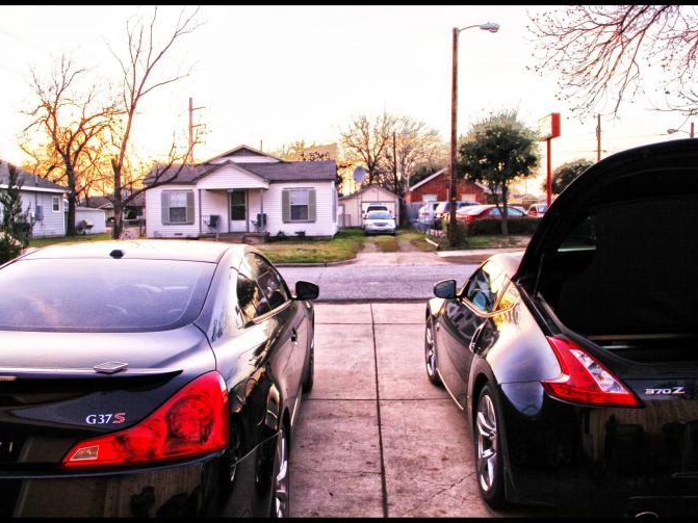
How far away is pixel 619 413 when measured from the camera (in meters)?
2.48

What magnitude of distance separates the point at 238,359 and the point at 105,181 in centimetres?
3956

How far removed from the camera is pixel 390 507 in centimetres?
320

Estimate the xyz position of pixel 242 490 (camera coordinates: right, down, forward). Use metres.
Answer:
(-0.41, 0.89, 2.19)

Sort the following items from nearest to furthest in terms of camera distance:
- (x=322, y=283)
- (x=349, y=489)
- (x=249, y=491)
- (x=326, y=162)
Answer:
(x=249, y=491) → (x=349, y=489) → (x=322, y=283) → (x=326, y=162)

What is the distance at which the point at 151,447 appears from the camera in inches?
75.2

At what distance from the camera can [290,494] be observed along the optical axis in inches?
132

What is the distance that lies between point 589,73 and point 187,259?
247 inches

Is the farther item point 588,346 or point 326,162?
point 326,162

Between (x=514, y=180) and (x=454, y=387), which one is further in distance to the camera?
(x=514, y=180)

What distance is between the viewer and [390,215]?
32.6 m

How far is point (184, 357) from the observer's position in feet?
7.29

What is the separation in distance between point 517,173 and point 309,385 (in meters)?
20.7

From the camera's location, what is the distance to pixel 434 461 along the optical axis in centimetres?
381

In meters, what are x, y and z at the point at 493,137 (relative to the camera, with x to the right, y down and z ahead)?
(6.01, -5.15, 23.46)

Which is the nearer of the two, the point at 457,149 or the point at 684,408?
the point at 684,408

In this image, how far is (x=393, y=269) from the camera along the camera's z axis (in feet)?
50.5

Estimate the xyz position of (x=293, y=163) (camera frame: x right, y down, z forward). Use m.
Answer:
(-3.02, -5.35, 30.82)

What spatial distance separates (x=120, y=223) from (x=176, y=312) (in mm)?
21559

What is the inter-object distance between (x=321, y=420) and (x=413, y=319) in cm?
430

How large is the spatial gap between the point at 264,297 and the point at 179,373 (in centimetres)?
167

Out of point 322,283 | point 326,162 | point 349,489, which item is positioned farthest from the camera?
point 326,162

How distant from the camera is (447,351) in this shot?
180 inches
